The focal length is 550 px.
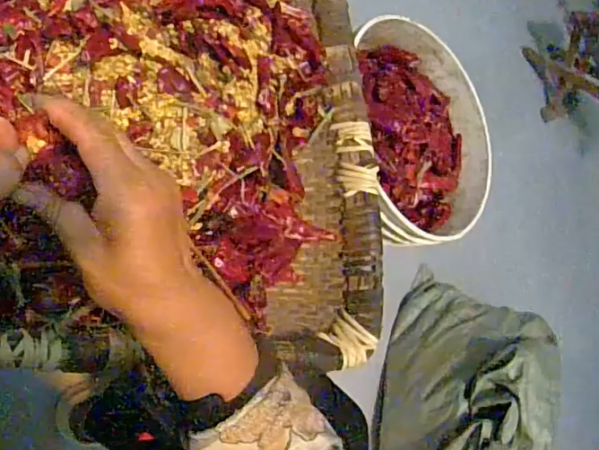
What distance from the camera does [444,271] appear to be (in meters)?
2.518

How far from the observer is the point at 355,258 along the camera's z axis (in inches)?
22.04

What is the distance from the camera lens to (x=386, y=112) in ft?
2.393

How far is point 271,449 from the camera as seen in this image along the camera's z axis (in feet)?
1.067

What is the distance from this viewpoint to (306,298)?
1.893 ft

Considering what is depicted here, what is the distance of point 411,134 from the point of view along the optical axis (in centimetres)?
74.7

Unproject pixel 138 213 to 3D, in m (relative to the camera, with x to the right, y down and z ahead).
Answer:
(-0.082, -0.006, 0.275)

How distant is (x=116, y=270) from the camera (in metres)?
0.278

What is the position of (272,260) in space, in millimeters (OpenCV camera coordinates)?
(-27, 35, 545)

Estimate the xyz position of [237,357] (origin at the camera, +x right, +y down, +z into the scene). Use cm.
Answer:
(-3.6, 7.8, 32.3)

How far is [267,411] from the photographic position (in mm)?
320

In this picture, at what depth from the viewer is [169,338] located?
0.298 metres
